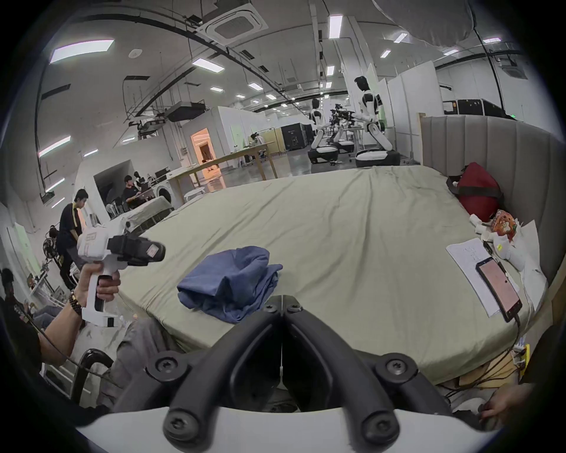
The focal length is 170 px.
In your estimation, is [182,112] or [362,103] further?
[182,112]

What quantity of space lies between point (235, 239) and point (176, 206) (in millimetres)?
2773

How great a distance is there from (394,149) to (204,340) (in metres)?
4.63

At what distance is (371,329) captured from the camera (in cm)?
21.1

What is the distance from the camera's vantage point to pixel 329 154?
3.49 meters

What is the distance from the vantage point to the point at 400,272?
11.19 inches

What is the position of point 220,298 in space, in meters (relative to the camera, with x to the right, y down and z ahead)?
(-0.127, 0.144, 0.302)

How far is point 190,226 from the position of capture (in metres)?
0.80

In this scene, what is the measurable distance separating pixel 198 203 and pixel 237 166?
652.6cm

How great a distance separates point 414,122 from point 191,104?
24.635 feet

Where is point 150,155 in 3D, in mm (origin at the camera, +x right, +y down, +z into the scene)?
(-5928, -3189, 5472)

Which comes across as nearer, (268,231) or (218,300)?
(218,300)

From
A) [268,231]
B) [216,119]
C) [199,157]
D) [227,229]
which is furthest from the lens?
[199,157]

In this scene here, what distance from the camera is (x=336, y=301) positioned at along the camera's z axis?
10.94 inches

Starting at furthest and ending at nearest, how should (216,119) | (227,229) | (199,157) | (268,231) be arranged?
(199,157) > (216,119) > (227,229) > (268,231)

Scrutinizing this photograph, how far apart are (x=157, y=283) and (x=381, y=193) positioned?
35.29 inches

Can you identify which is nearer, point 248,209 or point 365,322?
point 365,322

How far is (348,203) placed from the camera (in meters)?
0.60

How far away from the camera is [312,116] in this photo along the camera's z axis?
317.2 cm

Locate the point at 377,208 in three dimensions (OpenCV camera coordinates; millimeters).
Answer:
(324, -61, 517)

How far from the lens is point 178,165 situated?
669.7 centimetres

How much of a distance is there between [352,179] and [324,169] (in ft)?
8.38

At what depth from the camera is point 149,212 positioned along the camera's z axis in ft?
5.55
